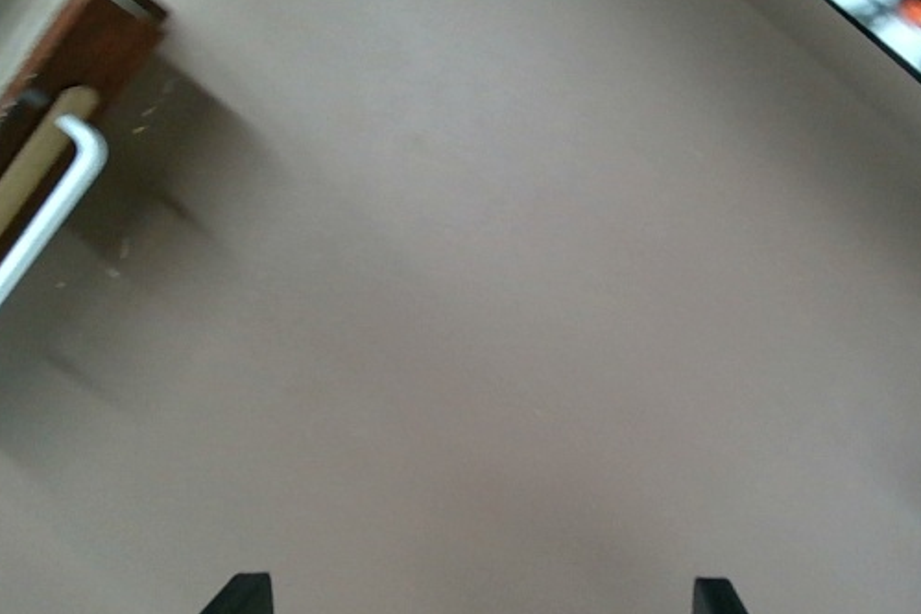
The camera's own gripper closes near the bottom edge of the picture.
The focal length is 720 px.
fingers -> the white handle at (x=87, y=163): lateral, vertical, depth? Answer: 27.4 centimetres to the left, 13.6 centimetres up, 30.9 centimetres forward
